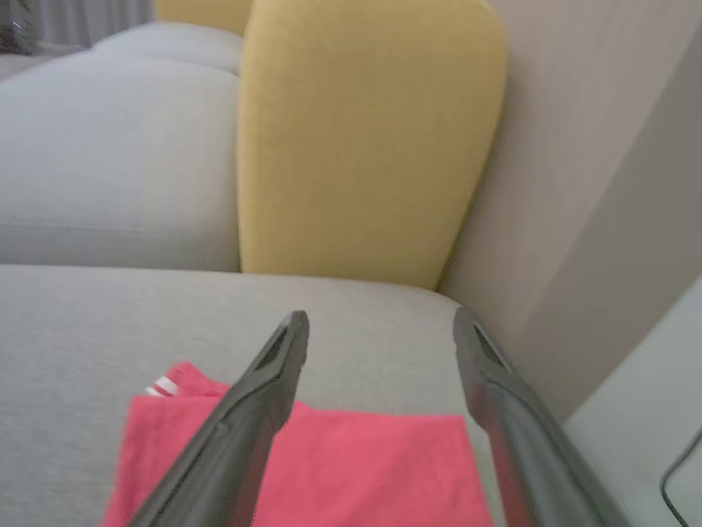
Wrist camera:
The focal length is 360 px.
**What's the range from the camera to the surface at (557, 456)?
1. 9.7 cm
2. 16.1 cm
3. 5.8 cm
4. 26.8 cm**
3

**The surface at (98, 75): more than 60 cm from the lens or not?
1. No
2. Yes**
2

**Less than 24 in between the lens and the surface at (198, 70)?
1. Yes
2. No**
2

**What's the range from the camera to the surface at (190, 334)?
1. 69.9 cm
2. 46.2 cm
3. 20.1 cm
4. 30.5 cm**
4

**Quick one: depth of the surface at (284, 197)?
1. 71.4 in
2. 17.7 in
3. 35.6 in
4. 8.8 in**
2

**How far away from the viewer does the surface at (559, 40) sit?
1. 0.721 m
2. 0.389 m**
2

